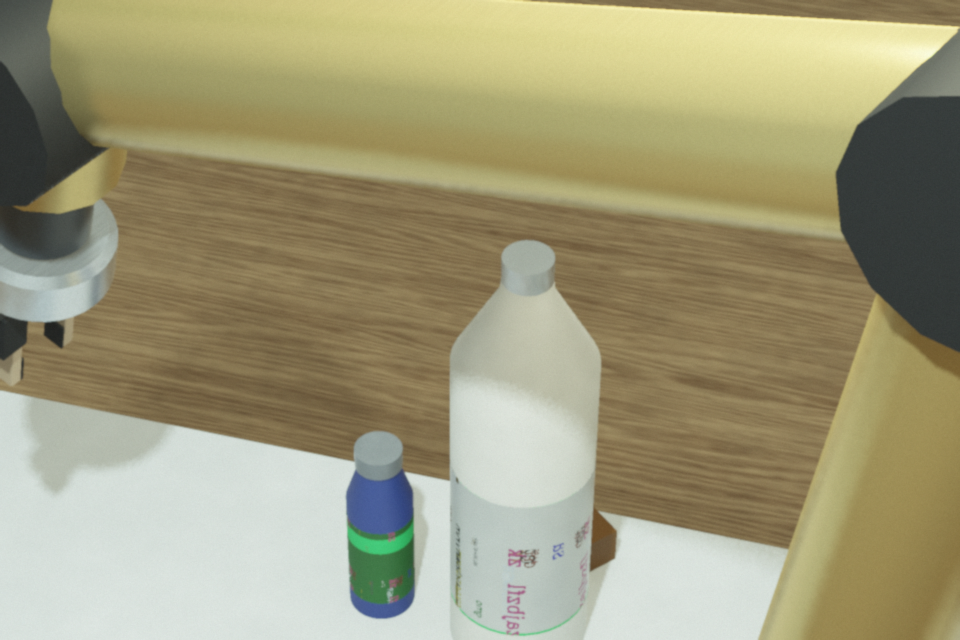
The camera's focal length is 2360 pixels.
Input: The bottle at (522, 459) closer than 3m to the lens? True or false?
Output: true
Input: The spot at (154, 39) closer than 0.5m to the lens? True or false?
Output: false
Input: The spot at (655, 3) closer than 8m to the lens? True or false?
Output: true
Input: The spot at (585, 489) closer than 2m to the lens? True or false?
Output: true
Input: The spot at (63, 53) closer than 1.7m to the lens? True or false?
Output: true
